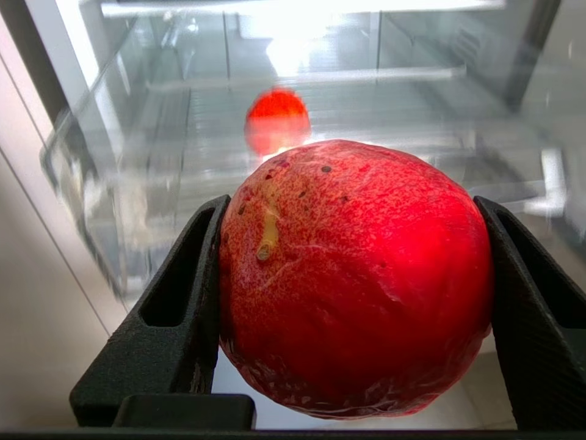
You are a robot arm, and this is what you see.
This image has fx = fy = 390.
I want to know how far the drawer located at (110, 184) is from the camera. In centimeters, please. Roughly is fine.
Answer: 34
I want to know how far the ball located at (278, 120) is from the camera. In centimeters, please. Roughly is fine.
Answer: 43
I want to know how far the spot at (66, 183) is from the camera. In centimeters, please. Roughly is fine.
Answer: 31
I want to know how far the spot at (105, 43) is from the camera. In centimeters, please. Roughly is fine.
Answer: 44
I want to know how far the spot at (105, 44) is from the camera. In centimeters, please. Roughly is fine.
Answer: 44
